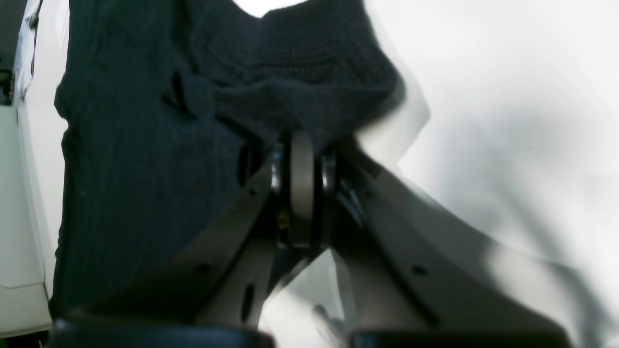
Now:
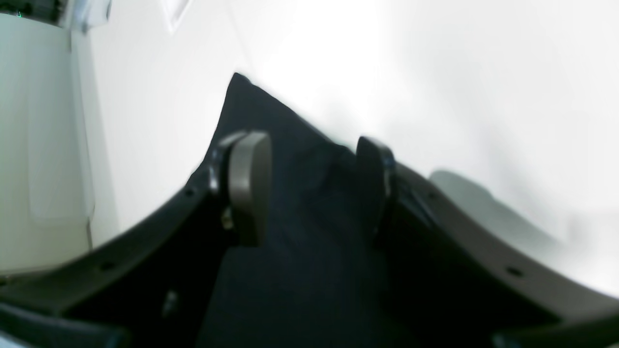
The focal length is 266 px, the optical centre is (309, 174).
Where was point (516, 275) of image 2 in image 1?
on the gripper
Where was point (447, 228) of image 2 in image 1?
on the gripper
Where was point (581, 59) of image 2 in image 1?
out of view
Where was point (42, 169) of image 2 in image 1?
out of view
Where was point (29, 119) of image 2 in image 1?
out of view
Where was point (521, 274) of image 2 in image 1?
on the gripper
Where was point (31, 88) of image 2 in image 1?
out of view
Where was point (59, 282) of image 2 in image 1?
on the gripper
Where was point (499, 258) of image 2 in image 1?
on the gripper
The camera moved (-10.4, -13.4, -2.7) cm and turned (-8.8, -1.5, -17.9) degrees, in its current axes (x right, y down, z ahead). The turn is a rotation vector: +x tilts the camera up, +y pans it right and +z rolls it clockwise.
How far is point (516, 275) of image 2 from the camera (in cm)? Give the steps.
Same point in image 1: it moves with the camera, so can't triangulate
Depth ≈ 5.2 cm
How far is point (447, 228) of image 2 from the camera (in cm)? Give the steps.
Same point in image 1: it moves with the camera, so can't triangulate
Depth ≈ 6.6 cm
